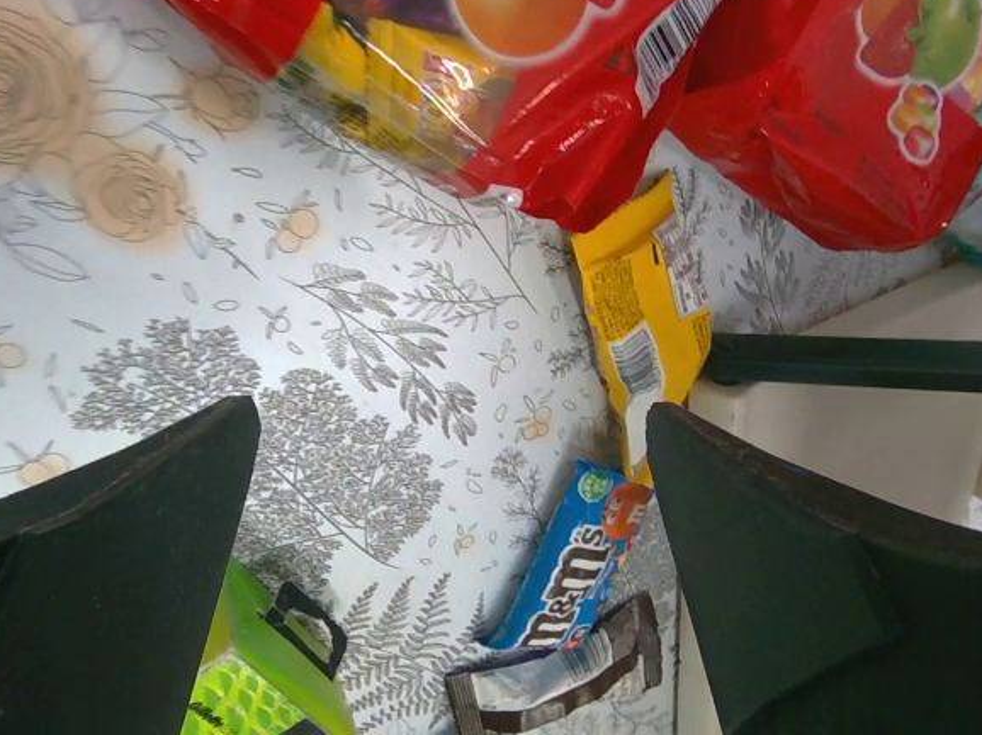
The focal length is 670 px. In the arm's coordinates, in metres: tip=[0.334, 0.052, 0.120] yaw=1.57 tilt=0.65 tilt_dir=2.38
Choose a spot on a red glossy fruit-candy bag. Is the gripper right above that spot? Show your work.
Red glossy fruit-candy bag: pixel (840, 73)
Where the gripper would land: (318, 278)
Offset right in the picture ≈ 0.168 m
Offset up in the picture ≈ 0.067 m
Picture right, in the arm's axes = (cos(yaw), sin(yaw)) = (cos(1.57), sin(1.57)) = (0.001, 1.000)
Picture up, in the arm's axes = (-sin(yaw), cos(yaw)) = (-1.000, 0.001)
Move = offset right × picture right + offset up × picture up = 0.168 × (0.001, 1.000) + 0.067 × (-1.000, 0.001) = (-0.067, 0.168) m
Goal = tip + move = (0.334, 0.052) + (-0.067, 0.168) = (0.267, 0.220) m
Length of the move = √((-0.067)² + 0.168²) = 0.181 m
Lined up (within 0.02 m)? 0.181 ≥ 0.02, so no
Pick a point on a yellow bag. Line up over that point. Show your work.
Yellow bag: pixel (644, 292)
Where the gripper would land: (318, 278)
Offset right in the picture ≈ 0.126 m
Offset up in the picture ≈ -0.018 m
Picture right, in the arm's axes = (cos(yaw), sin(yaw)) = (cos(1.57), sin(1.57)) = (0.001, 1.000)
Picture up, in the arm's axes = (-sin(yaw), cos(yaw)) = (-1.000, 0.001)
Move = offset right × picture right + offset up × picture up = 0.126 × (0.001, 1.000) + (-0.018) × (-1.000, 0.001) = (0.018, 0.126) m
Goal = tip + move = (0.334, 0.052) + (0.018, 0.126) = (0.352, 0.178) m
Length of the move = √(0.018² + 0.126²) = 0.127 m
Lined up before moving (within 0.02 m)? 0.127 ≥ 0.02, so no
